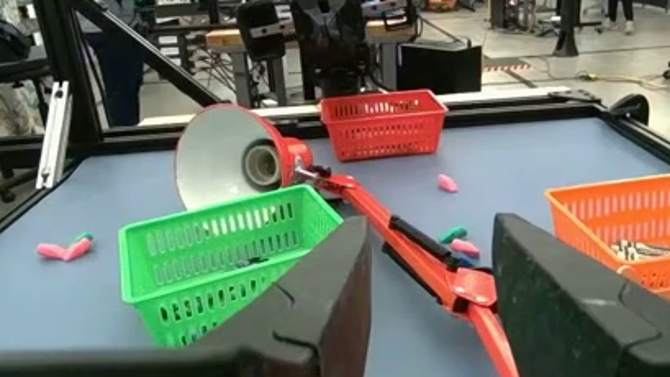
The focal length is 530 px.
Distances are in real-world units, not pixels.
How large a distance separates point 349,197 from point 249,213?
4.04 inches

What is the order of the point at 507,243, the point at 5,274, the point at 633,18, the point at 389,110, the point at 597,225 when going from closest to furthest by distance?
the point at 507,243 → the point at 597,225 → the point at 5,274 → the point at 389,110 → the point at 633,18

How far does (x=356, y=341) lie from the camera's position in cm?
8.9

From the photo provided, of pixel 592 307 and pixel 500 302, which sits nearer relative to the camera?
pixel 592 307

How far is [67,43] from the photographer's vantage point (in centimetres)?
71.7

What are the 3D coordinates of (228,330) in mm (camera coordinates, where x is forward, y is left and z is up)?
(65, 12, -17)

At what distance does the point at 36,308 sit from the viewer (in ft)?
1.40

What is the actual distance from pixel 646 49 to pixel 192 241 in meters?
4.82

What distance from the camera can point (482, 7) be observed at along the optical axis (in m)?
4.52

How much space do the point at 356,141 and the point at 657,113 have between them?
3.55 metres

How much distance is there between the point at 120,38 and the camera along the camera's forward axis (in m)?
0.74

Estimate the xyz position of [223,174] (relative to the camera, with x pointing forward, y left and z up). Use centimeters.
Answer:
(54.6, 11.1, 1.5)

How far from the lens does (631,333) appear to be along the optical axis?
0.197 feet

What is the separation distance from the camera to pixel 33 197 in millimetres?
638

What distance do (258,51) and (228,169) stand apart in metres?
0.14

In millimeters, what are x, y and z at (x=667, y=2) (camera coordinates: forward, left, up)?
(4579, -3067, 1713)

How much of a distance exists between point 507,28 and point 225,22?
10.094 ft

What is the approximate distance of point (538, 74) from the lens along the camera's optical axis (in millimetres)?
3821

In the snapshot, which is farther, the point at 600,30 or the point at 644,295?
the point at 600,30

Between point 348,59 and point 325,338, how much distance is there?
0.66 m

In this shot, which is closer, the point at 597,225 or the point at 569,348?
the point at 569,348

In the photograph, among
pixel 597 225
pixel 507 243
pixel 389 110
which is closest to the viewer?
pixel 507 243

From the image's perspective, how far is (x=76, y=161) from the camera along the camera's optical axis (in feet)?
2.47
